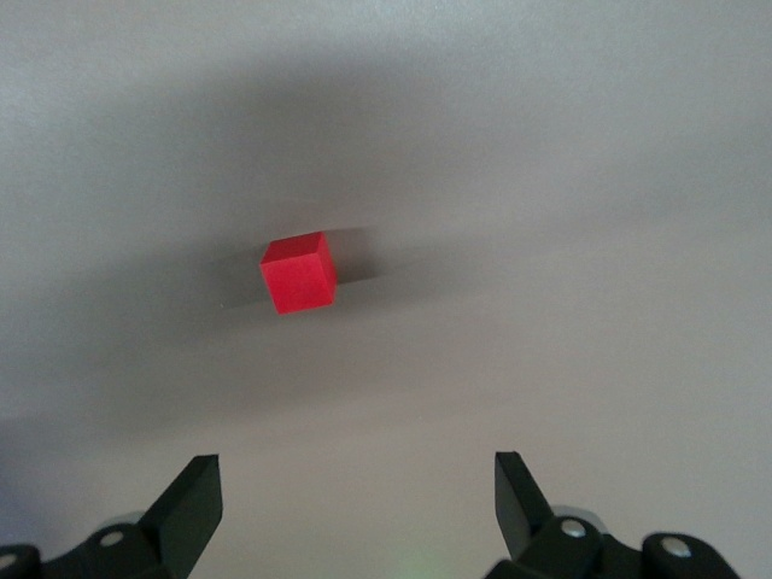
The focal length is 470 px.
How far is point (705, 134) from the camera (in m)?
0.27
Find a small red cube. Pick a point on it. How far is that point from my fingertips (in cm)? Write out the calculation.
Where the fingertips would meet: pixel (358, 461), depth ≈ 16.4 cm
Small red cube: pixel (296, 264), depth ≈ 26.5 cm
Ahead = object depth − fingertip depth = 26.5 − 16.4 = 10.1 cm
Right of the fingertips ≈ -4.2 cm
Down from the fingertips ≈ -7.5 cm
Total distance = √(ahead² + right² + down²) = √(10.1² + (-4.2)² + (-7.5)²) = 13.3 cm
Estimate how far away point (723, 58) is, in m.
0.25
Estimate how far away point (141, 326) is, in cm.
32.2
